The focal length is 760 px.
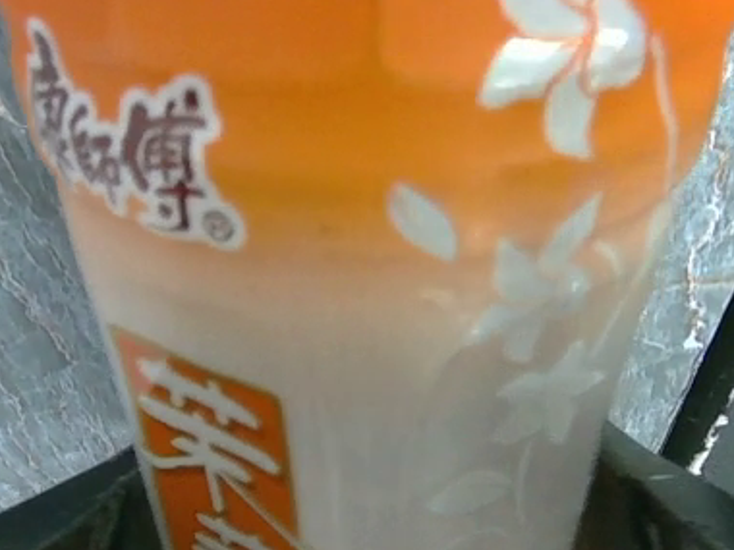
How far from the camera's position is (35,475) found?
0.534 feet

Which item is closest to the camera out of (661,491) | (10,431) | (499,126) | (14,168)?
(499,126)

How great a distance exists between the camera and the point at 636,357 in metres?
0.140

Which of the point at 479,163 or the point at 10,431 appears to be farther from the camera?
the point at 10,431

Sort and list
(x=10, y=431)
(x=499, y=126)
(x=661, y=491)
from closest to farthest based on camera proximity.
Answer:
(x=499, y=126) → (x=661, y=491) → (x=10, y=431)

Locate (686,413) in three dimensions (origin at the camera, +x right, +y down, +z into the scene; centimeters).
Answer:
(6.5, 2.8, 15.1)

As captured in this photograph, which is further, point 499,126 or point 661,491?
point 661,491

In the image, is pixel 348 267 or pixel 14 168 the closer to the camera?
pixel 348 267

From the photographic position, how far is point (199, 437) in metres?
0.069

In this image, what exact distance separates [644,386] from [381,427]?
100 mm

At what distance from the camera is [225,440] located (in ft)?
0.220

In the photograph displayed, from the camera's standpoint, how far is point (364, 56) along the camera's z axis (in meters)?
0.043

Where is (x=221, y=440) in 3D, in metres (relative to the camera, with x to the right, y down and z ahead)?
(-0.013, 0.015, 0.067)

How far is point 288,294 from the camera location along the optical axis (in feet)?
0.174

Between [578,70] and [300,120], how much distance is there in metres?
0.017

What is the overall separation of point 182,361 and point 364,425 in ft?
0.052

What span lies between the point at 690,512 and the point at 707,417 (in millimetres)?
85

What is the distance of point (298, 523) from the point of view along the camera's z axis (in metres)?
0.070

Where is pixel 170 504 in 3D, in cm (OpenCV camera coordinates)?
(-2.1, 2.5, 8.1)

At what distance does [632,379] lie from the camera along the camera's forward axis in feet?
0.471

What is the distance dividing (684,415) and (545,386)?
10.3 centimetres

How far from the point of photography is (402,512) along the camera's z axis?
6.7 cm
